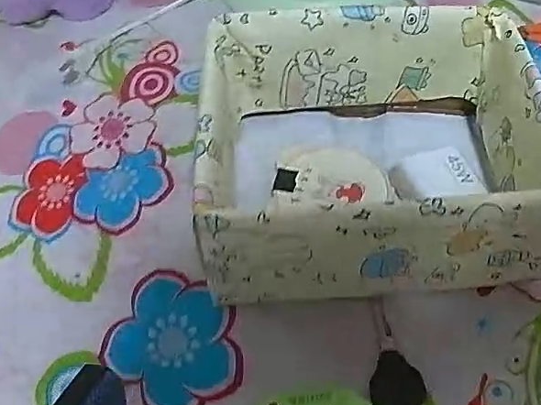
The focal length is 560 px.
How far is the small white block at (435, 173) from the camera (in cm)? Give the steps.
Real span ≈ 5.6 cm
Endpoints: (391, 179), (477, 169)
Span in the image = √((477 − 391)² + (179 − 169)²) = 87 px
Distance = focal length × real span ÷ span in the image = 560 × 5.6 ÷ 87 = 36.0 cm
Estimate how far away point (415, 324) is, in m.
0.330
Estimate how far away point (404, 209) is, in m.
0.258
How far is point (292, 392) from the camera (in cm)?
30.2
